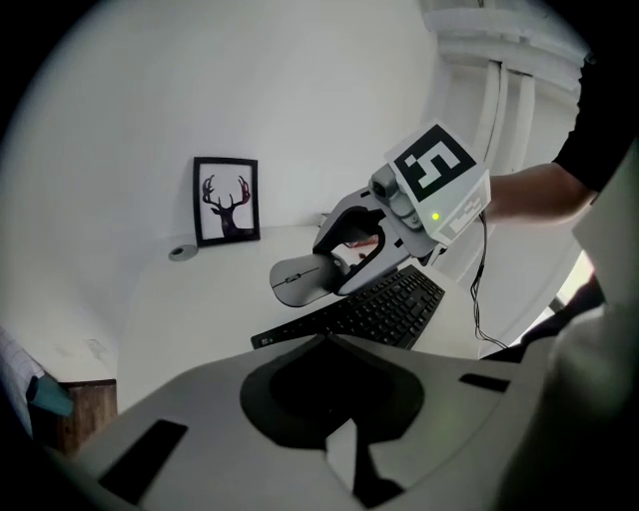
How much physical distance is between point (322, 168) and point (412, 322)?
48.4 centimetres

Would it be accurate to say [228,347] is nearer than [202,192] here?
Yes

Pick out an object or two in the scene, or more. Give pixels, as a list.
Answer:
- small disc [180, 252]

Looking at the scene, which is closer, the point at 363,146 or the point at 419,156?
the point at 419,156

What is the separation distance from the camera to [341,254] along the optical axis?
0.405m

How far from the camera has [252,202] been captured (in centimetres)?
34.2

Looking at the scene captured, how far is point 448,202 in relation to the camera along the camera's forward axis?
3.21 inches

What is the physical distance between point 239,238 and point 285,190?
19.6 centimetres

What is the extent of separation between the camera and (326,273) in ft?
0.575

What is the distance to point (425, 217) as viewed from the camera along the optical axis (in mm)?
96

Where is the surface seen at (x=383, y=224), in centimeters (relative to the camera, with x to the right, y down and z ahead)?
(6.6, -3.5, 15.1)

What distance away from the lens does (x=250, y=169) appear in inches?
12.54

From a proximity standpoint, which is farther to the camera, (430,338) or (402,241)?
(430,338)

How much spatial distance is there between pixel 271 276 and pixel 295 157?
0.378 meters

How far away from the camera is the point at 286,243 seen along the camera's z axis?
390 millimetres

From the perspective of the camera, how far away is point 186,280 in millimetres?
207

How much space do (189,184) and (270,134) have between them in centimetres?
23.1

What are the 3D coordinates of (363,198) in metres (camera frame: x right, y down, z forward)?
(0.051, -0.071, 0.172)
